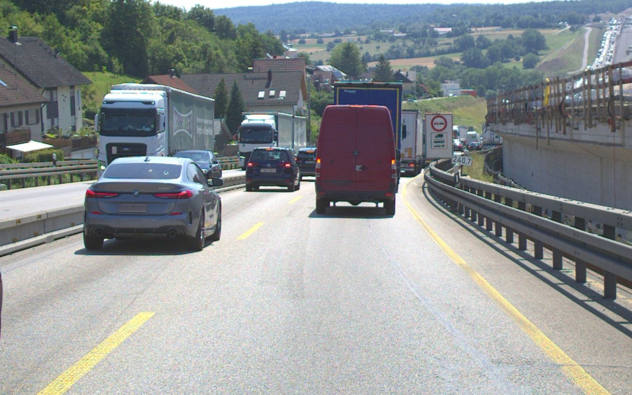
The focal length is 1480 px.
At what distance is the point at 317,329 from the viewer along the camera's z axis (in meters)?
12.8

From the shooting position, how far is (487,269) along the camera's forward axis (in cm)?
1982

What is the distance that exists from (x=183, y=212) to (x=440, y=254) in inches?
165

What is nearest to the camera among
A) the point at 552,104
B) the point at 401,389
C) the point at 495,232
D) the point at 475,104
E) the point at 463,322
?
the point at 401,389

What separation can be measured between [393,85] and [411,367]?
44795 mm

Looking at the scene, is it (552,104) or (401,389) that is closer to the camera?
(401,389)

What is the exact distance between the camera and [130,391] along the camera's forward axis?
373 inches

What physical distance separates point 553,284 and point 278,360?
756 cm

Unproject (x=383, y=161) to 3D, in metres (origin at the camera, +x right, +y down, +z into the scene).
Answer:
(1.59, -0.85, 34.72)

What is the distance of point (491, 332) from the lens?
12986 mm

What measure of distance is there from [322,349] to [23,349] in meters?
2.31

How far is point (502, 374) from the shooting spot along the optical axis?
1048cm

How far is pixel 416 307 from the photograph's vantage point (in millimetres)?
14767

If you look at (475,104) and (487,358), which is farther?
(475,104)

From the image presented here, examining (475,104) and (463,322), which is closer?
(463,322)

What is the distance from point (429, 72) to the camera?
64891 millimetres

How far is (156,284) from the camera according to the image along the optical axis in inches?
662

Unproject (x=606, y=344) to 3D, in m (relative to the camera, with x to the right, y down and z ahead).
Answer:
(2.39, 1.20, 12.16)

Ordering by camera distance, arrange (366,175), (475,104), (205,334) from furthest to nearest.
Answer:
(475,104)
(366,175)
(205,334)

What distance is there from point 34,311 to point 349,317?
2978 mm

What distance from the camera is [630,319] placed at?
46.1ft

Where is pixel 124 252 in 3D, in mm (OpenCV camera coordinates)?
(-2850, 810, 22036)

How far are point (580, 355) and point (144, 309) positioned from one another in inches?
185
